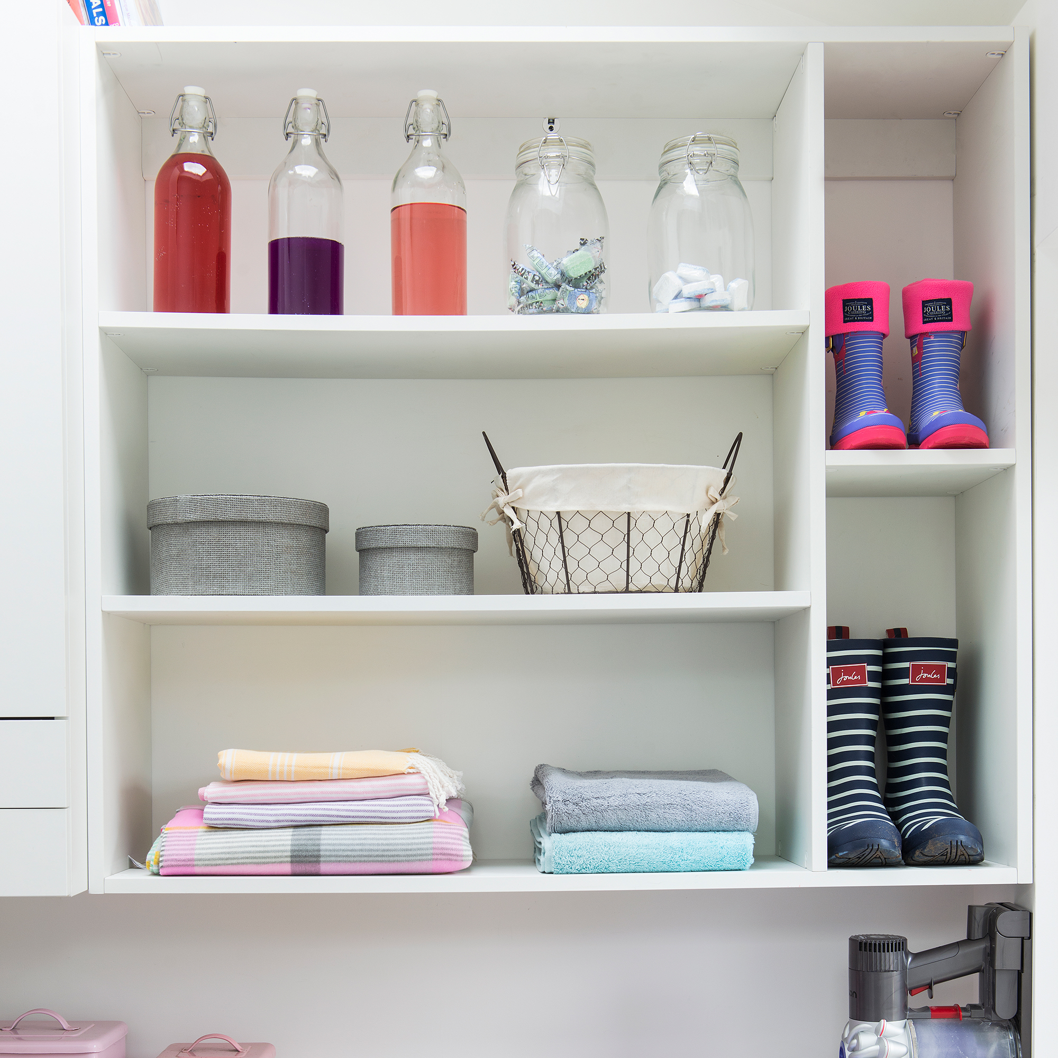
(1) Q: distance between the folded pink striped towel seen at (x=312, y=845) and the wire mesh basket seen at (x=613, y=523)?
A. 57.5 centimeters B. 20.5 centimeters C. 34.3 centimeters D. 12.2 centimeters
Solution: A
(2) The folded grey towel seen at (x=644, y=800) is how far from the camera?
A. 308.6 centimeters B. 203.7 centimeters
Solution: B
